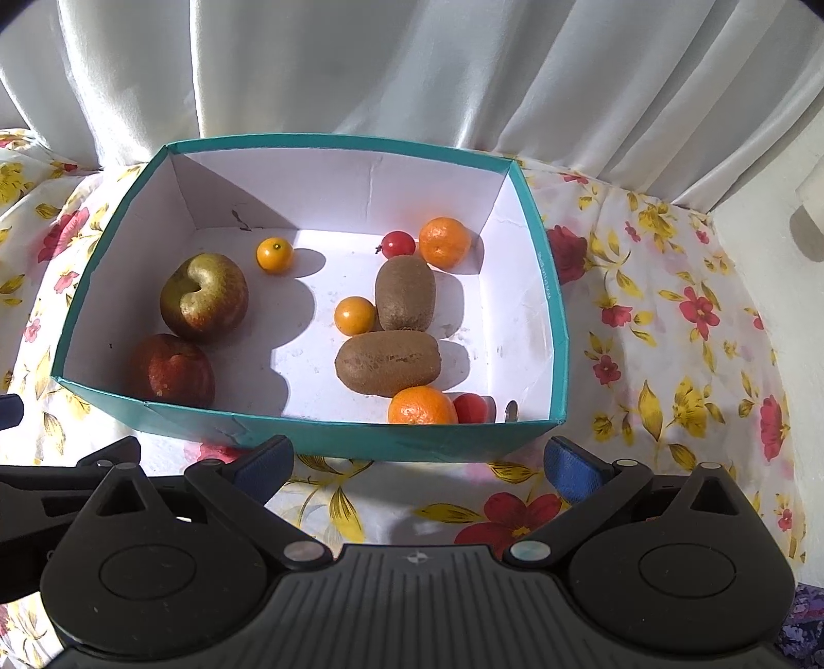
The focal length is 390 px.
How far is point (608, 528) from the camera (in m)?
0.06
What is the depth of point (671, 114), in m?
0.32
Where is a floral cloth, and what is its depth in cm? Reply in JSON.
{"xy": [673, 374], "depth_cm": 33.8}
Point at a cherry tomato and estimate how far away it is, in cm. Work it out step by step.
Location: (396, 242)
Opposite edges: (378, 246), (414, 241)
Size in pixels = sqrt((414 - 378)^2 + (246 - 241)^2) = 36 px
True size ≈ 3.1 cm
Depth = focal length * true size / size in pixels = 390 * 3.1 / 36 = 33.6 cm
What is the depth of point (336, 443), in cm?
20.8
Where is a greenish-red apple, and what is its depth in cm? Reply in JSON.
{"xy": [204, 300], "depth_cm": 23.6}
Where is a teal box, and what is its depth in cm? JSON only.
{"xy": [330, 193], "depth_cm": 30.2}
